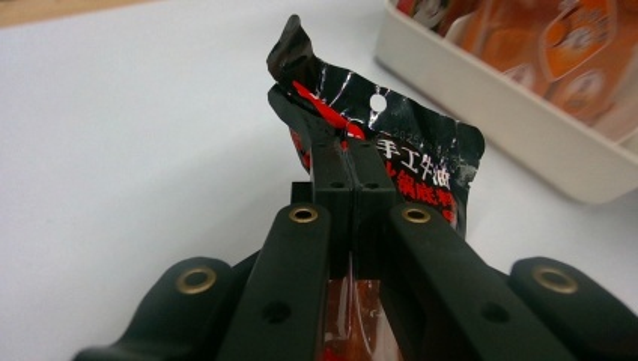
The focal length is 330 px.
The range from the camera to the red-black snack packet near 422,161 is 0.132 m.
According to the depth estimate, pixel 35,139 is 0.177 m from the camera.
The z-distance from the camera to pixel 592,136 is 0.198 m.
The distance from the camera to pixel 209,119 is 0.212 m.
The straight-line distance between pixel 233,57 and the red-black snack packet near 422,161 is 0.187 m.
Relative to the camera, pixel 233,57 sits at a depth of 0.256 m.
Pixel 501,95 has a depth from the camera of 0.224 m.
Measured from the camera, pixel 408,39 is 0.252 m away.
